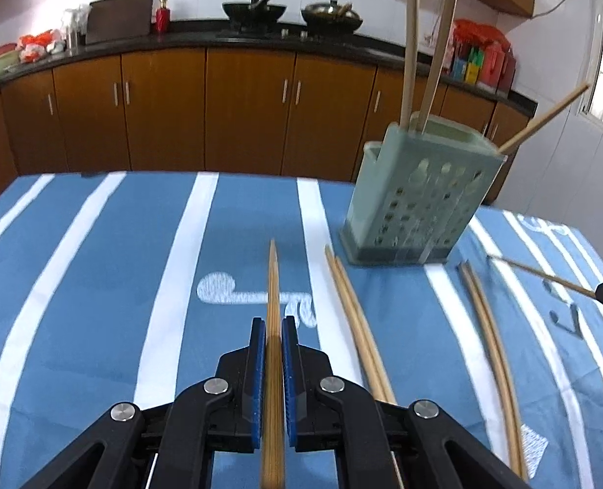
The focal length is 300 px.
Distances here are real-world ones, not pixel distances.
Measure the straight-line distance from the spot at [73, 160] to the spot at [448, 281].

about 64.4 inches

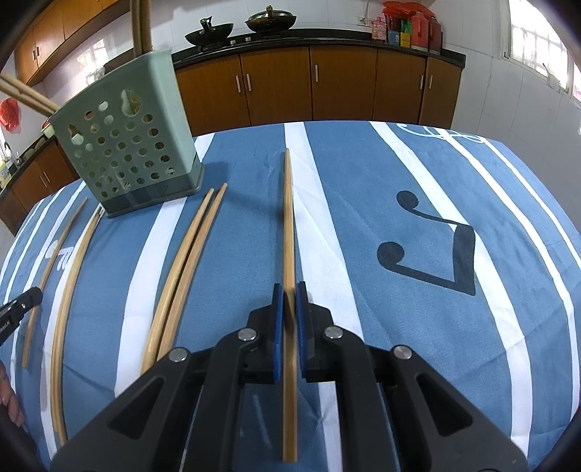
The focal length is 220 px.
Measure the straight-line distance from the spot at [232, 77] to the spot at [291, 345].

about 51.1 inches

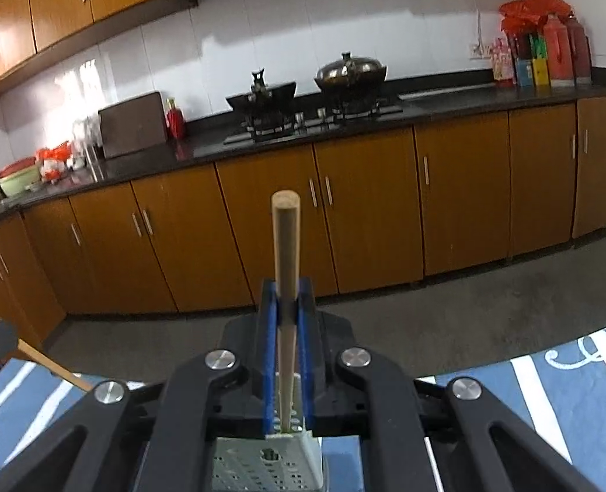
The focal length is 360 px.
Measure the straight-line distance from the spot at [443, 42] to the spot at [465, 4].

about 10.3 inches

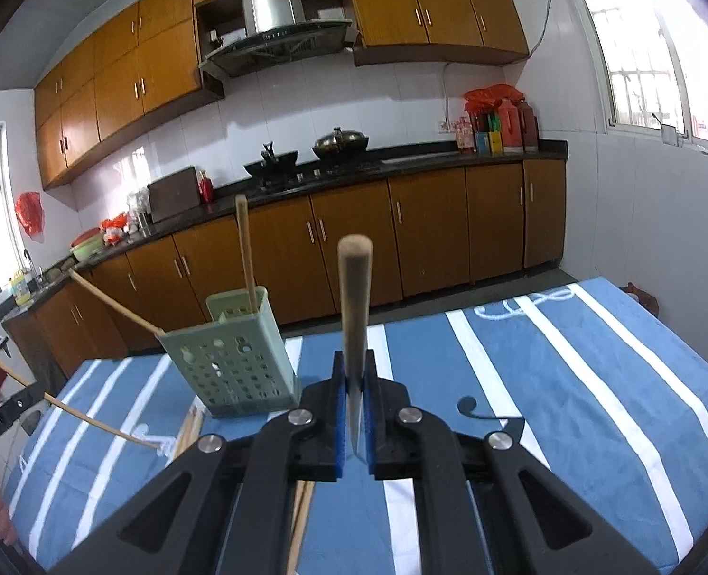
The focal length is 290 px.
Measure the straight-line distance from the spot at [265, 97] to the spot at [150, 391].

about 71.7 inches

